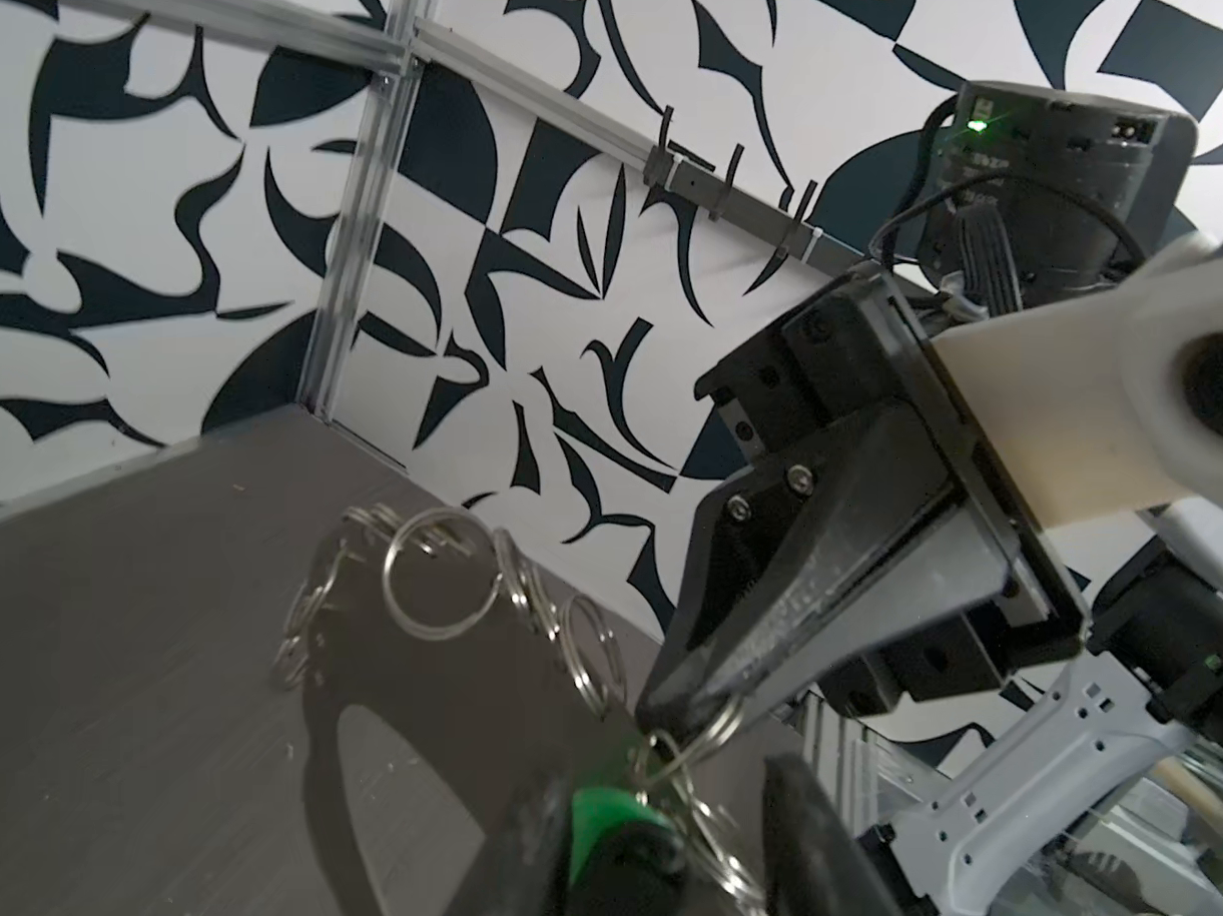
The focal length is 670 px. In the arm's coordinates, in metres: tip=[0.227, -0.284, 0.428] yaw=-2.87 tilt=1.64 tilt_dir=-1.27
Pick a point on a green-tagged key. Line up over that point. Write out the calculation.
Green-tagged key: pixel (613, 830)
Spot straight below the gripper: below the picture
Offset right in the picture: about -0.002 m
Offset up in the picture: about 0.005 m
Picture right, in the arm's axes = (cos(yaw), sin(yaw)) = (cos(-2.87), sin(-2.87)) = (-0.963, -0.268)
Picture up, in the arm's axes = (-sin(yaw), cos(yaw)) = (0.268, -0.963)
Move = offset right * picture right + offset up * picture up = -0.002 * (-0.963, -0.268) + 0.005 * (0.268, -0.963) = (0.003, -0.004) m
New position = tip + move = (0.227, -0.284) + (0.003, -0.004) = (0.230, -0.288) m
Length of the move = sqrt(0.003^2 + (-0.004)^2) = 0.005 m
Lined up already (within 0.02 m)? 0.005 < 0.02, so yes
